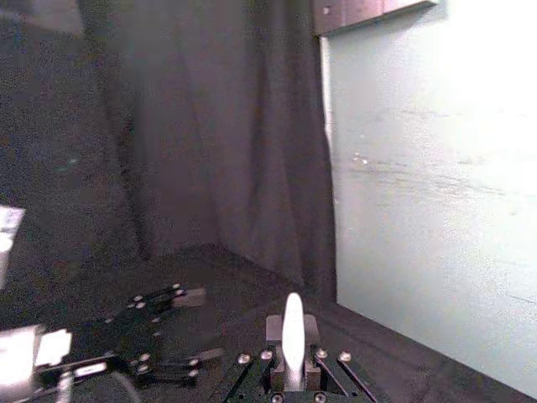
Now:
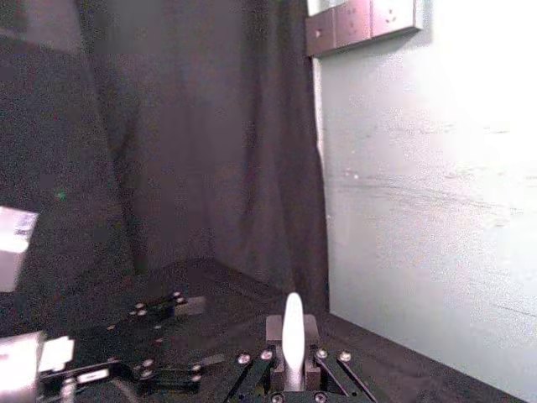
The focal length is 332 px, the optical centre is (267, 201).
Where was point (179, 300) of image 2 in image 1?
[178, 292]
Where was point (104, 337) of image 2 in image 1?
[102, 330]
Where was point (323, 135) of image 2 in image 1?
[331, 118]
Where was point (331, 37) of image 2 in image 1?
[340, 14]
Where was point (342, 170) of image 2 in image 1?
[351, 155]
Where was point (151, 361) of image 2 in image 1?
[148, 355]
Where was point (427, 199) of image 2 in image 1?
[439, 185]
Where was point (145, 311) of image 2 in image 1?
[144, 304]
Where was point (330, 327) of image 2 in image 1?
[335, 319]
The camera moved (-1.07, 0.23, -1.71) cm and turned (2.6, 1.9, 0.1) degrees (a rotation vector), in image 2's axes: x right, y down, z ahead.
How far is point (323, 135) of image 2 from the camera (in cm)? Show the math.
In image 1: (331, 118)
Lens distortion: small
With the camera's turn undone = (331, 118) rotated by (-2.6, -1.9, -0.1) degrees = (319, 134)
Shift in x = 319 - 323 = -4 px, too small to triangulate
Depth ≈ 85.9 cm
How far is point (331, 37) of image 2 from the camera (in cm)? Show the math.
In image 1: (340, 14)
Lens distortion: small
With the camera's turn undone = (340, 14) rotated by (-2.6, -1.9, -0.1) degrees = (327, 34)
Shift in x = 327 - 331 = -4 px, too small to triangulate
Depth ≈ 73.6 cm
